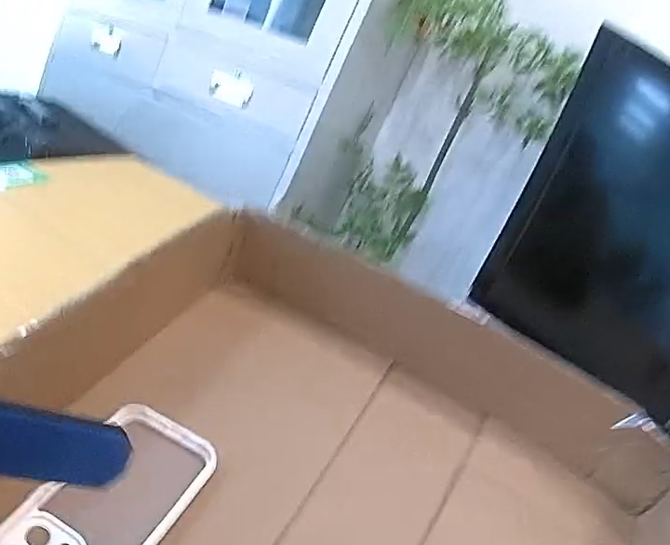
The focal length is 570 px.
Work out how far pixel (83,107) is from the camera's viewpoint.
1.29 m
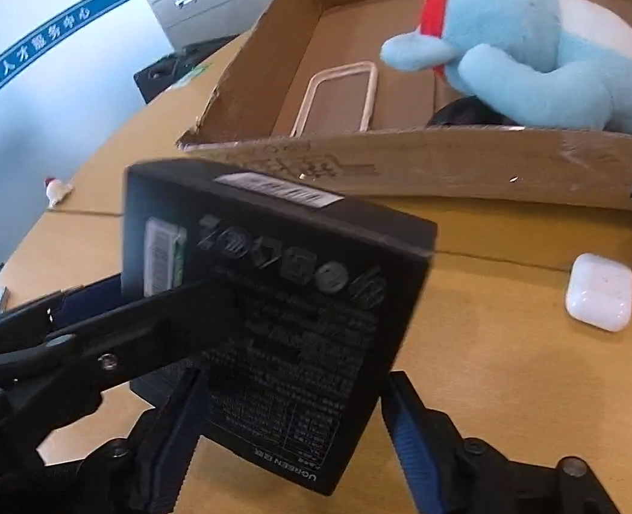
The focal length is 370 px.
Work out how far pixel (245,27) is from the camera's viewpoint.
1.12 m
